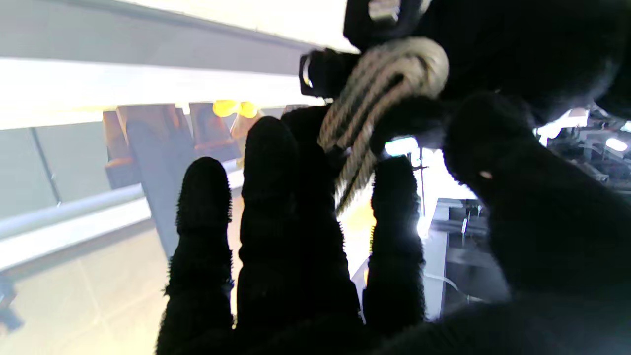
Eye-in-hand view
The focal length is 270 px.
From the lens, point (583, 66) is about 4.4 inches away.
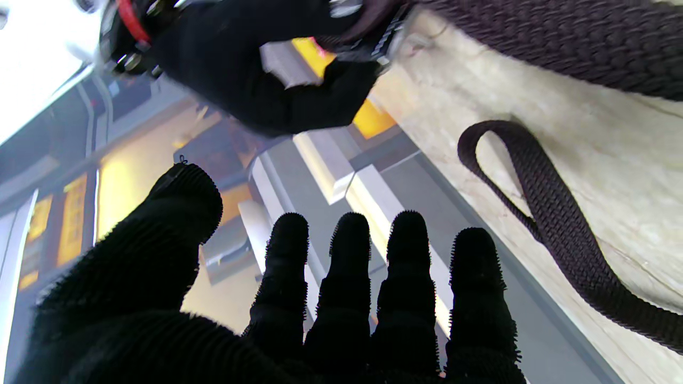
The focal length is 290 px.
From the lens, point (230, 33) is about 6.2 inches away.
